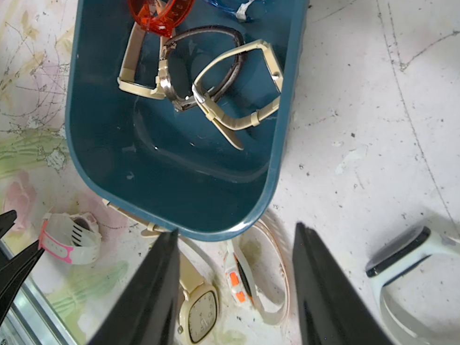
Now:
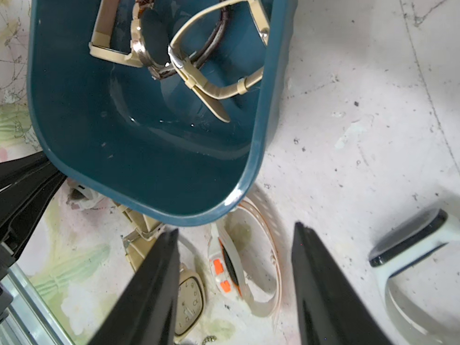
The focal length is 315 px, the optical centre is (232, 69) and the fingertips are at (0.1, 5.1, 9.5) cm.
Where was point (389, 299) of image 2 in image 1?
[384, 306]
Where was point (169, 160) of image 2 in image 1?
[189, 183]
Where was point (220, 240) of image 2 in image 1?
[235, 255]
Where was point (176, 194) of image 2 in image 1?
[197, 213]
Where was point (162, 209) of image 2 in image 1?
[186, 226]
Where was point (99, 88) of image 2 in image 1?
[124, 117]
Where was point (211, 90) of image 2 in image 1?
[227, 122]
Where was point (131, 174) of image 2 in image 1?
[157, 196]
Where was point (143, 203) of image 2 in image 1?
[169, 220]
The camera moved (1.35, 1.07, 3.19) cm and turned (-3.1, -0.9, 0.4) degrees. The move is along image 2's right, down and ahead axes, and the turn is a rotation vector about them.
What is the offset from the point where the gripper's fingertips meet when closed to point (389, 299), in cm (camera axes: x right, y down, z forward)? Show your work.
Match in image 1: (384, 306)
Lens distortion: small, but non-square pixels can throw off triangulation
Depth by eye ≈ 16.8 cm
Right of the camera ≈ 8.4 cm
Down from the camera ≈ 11.5 cm
From the fingertips = (right, down, depth) − fingertips = (8.4, 11.5, 16.8) − (0.1, 5.1, 9.5) = (8.3, 6.4, 7.3) cm
Between the fingers? no
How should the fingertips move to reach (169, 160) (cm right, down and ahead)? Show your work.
Match in image 1: (189, 183)
Lens distortion: small
With the camera's turn undone = (189, 183) rotated by (3.1, 0.9, -0.4) degrees = (195, 164)
Parallax in x = 195 − 169 = 26 px
Pixels from centre = 195 − 232 = -37 px
Depth = (focal length × move right − pixels from centre × move ahead) / parallax = (315 × 1.35 − (-37) × 3.19) / 26 = (425.25 − (-118.03)) / 26 = 543.28 / 26 = 20.9 cm
Right of the camera ≈ -4.1 cm
Down from the camera ≈ 5.6 cm
From the fingertips = (right, down, depth) − fingertips = (-4.1, 5.6, 20.9) − (0.1, 5.1, 9.5) = (-4.2, 0.5, 11.4) cm
Between the fingers? no
